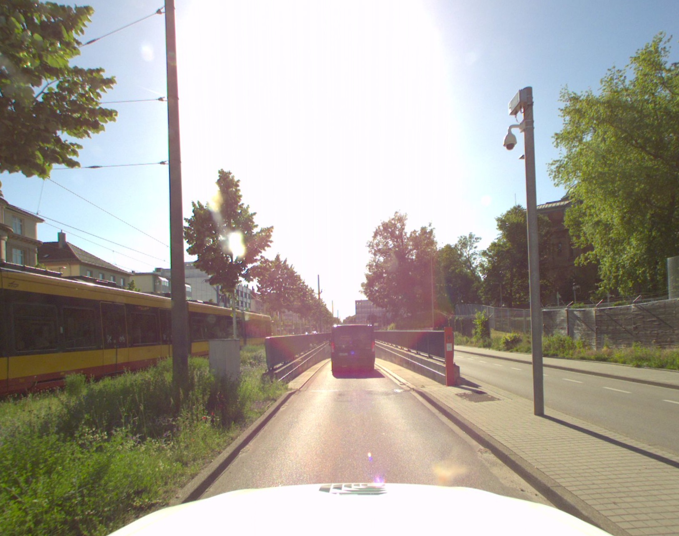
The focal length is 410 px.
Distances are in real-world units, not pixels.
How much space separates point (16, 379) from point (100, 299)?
4.18 meters

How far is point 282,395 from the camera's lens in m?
9.68

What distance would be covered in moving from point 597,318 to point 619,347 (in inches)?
78.7

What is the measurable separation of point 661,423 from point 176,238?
10291mm

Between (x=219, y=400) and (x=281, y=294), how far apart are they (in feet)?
50.7

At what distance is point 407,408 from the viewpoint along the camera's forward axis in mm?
8060

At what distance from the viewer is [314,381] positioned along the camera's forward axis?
1399 cm

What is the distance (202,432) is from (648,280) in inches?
1425

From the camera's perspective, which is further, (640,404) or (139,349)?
(139,349)

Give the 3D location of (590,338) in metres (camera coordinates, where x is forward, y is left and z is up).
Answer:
(18.69, -11.91, -3.29)

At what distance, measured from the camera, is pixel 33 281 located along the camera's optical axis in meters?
10.7

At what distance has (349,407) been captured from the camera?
8.49 m

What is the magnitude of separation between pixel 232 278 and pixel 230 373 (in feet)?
20.9

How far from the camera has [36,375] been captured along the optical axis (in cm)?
1030

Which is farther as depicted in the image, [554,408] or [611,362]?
[611,362]

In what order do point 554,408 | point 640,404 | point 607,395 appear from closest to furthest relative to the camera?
point 554,408 → point 640,404 → point 607,395

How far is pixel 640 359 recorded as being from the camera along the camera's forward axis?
13530mm

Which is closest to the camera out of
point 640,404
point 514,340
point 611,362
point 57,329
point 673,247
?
point 640,404

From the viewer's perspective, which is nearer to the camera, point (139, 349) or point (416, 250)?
point (139, 349)

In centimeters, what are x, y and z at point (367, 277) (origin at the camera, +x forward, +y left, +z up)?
(8045, -566, -204)

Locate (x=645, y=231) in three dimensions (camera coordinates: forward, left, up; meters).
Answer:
(28.07, -21.01, 2.43)

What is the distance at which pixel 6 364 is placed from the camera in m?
9.42

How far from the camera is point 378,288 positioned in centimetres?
7848
